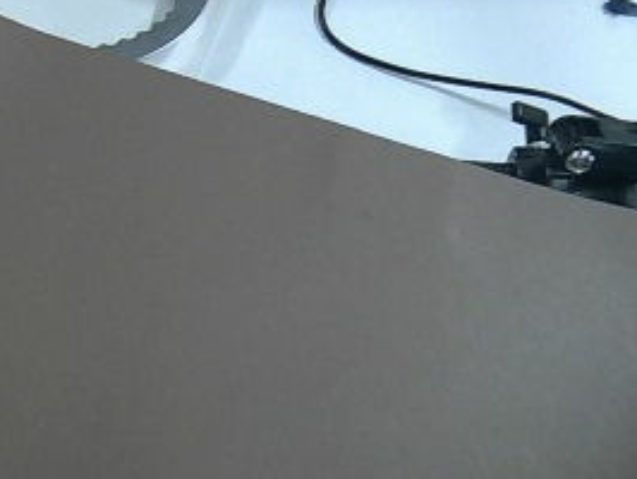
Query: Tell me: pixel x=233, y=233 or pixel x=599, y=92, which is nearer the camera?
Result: pixel x=233, y=233
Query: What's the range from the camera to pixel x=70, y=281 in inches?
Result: 11.9
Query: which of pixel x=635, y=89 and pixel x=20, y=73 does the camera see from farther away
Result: pixel x=635, y=89
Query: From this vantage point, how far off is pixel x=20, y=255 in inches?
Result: 11.9
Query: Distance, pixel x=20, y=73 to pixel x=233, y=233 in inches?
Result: 3.3
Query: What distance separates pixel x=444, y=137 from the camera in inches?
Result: 20.7
